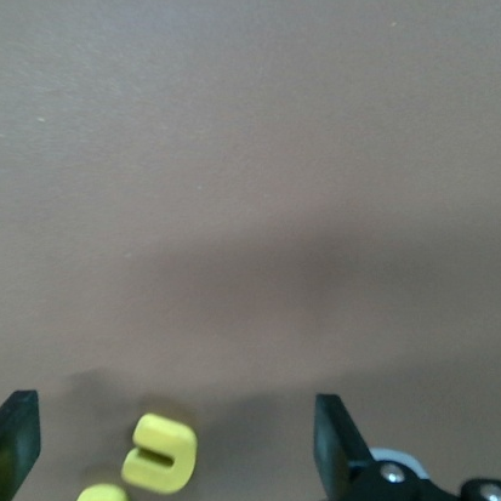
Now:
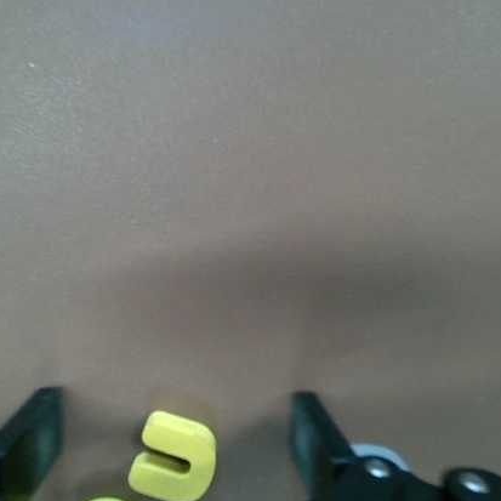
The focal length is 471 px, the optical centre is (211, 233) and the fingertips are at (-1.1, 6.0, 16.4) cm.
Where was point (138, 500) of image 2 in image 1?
[131, 489]
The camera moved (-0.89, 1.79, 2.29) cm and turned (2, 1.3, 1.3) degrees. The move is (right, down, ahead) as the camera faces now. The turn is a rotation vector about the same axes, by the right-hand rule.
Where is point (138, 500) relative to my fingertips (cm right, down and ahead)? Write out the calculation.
Match in image 1: (131, 489)
Lens distortion: small
Corrected for the turn = (131, 489) rotated by (-2, -1.3, -1.3) degrees = (124, 514)
Shift in x = 124 − 138 = -14 px
Pixels from centre = 124 − 211 = -87 px
Depth = (focal length × move right − pixels from centre × move ahead) / shift = (471 × (-0.89) − (-87) × 2.29) / (-14) = (-419.19 − (-199.23)) / (-14) = -219.96 / (-14) = 15.7 cm
Right of the camera = (x − centre x) × depth / focal length = (138 − 211) × 15.7 / 471 = -2.4 cm
Down from the camera = (y − centre y) × depth / focal length = (500 − 233) × 15.7 / 471 = 8.9 cm
From the fingertips = (right, down, depth) − fingertips = (-2.4, 8.9, 15.7) − (-1.1, 6.0, 16.4) = (-1.3, 2.9, -0.7) cm
If I closed now, would that point be between the fingertips? no
